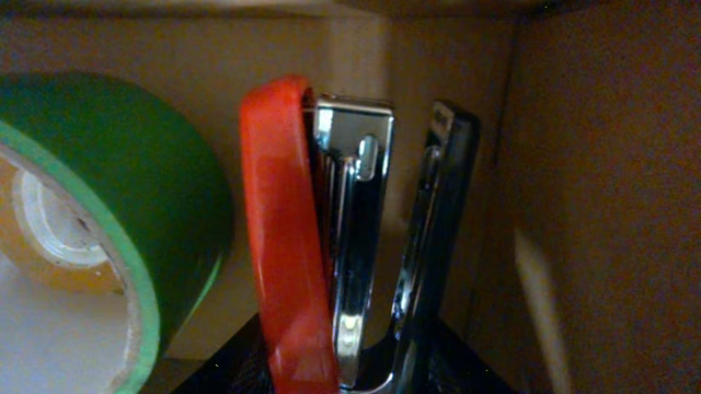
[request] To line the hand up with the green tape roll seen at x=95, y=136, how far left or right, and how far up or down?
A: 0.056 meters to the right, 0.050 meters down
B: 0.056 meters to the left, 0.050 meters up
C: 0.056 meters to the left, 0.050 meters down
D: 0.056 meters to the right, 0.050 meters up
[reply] B: 0.056 meters to the left, 0.050 meters up
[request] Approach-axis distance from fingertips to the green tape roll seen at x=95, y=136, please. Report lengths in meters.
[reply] 0.005 meters
